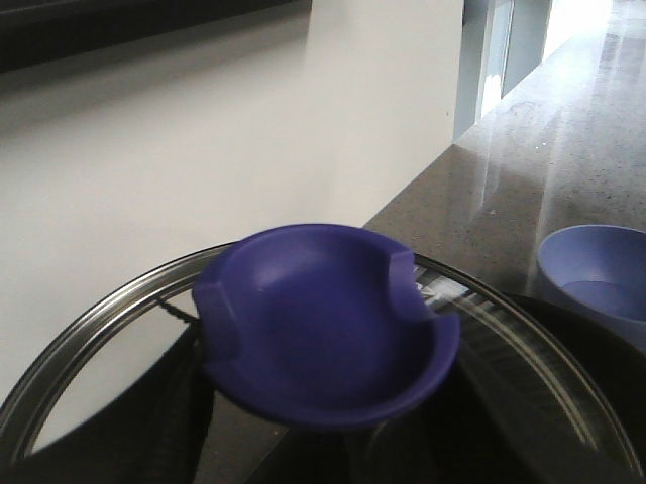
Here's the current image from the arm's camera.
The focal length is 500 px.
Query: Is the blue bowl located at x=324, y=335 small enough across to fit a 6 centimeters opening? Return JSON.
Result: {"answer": true}
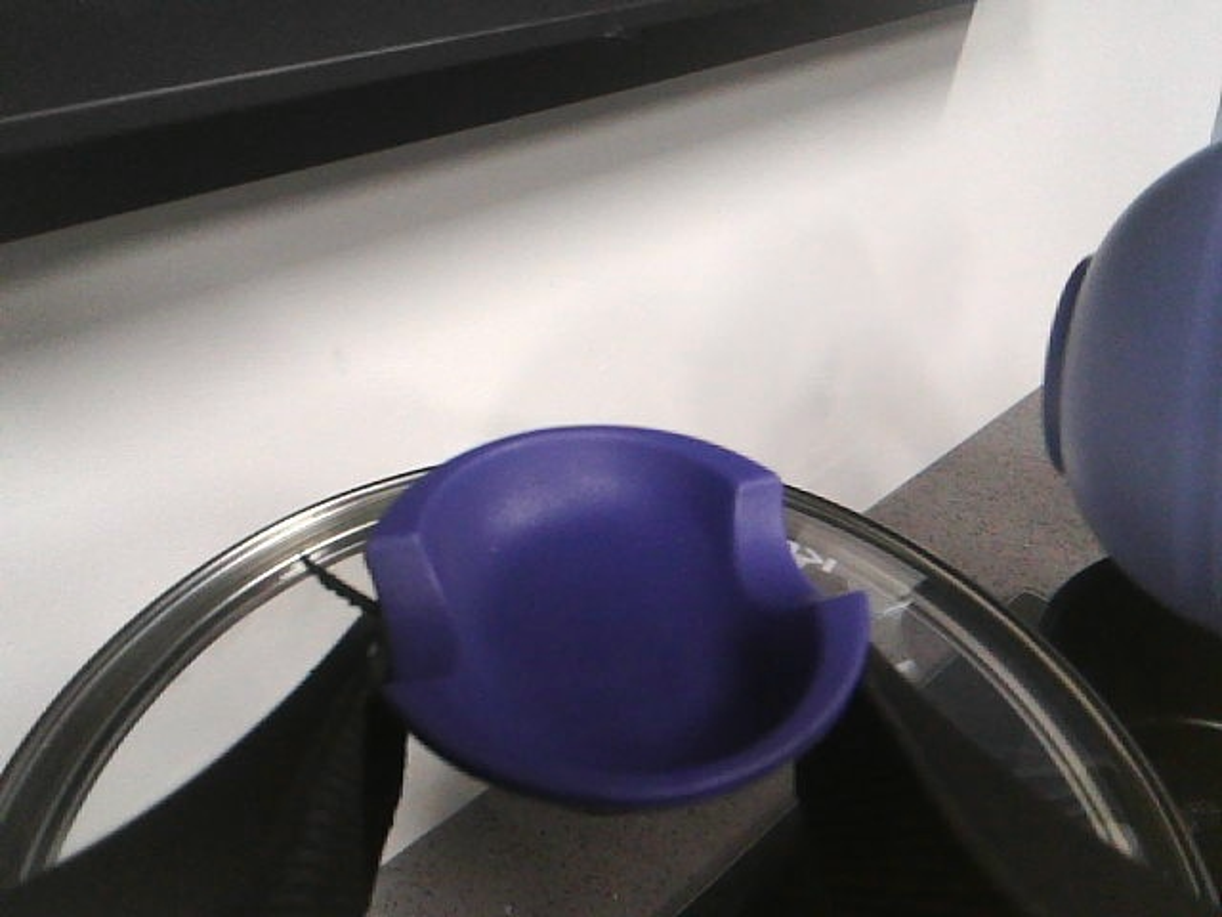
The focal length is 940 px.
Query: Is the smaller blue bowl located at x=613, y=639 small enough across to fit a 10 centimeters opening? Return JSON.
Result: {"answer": true}
